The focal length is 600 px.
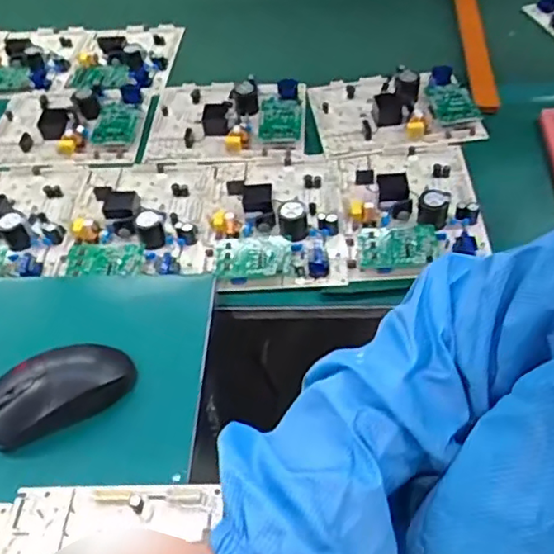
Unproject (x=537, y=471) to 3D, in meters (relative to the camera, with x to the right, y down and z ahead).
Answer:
(0.127, 0.094, 0.293)

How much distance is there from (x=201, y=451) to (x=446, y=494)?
320mm

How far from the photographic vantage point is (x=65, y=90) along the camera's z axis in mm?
799

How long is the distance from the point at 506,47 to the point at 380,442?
2.179ft

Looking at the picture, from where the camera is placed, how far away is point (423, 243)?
22.56 inches

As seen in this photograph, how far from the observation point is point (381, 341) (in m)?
0.41

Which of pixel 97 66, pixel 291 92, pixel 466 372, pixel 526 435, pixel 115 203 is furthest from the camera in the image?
pixel 97 66

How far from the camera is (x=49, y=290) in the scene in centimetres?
57.2

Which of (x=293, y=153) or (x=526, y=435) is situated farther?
(x=293, y=153)

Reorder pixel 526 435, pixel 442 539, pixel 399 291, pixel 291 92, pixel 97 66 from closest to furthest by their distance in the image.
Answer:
1. pixel 526 435
2. pixel 442 539
3. pixel 399 291
4. pixel 291 92
5. pixel 97 66

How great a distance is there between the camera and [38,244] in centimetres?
61.9

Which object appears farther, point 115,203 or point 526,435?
point 115,203

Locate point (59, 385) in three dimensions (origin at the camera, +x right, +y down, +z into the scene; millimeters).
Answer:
(-164, 81, 462)

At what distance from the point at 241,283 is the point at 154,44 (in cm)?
49.5

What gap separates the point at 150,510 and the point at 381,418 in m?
0.17

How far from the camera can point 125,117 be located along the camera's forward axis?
2.390 ft

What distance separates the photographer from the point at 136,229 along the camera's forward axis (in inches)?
23.88

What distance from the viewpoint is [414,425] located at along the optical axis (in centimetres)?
36.4

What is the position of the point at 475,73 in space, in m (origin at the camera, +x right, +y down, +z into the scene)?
(0.303, -0.312, 0.908)

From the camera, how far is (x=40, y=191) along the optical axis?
2.215 ft

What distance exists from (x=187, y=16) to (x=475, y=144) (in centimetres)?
65.4

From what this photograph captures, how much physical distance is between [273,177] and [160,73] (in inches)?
10.83

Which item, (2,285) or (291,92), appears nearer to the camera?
(2,285)
